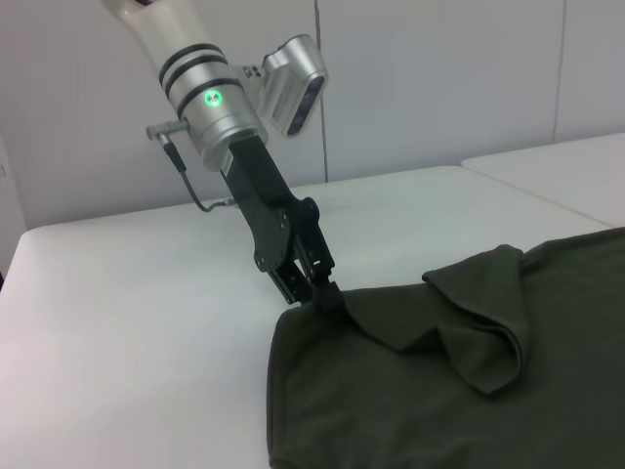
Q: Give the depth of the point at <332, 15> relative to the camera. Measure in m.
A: 0.779 metres.
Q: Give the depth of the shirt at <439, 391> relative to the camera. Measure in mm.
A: 367 millimetres.
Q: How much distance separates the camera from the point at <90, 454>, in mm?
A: 337 millimetres.
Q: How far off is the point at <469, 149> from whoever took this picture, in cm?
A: 91.4 centimetres.
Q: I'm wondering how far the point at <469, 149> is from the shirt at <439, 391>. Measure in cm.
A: 61.4 centimetres.
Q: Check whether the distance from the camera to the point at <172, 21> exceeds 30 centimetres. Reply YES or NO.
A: YES.
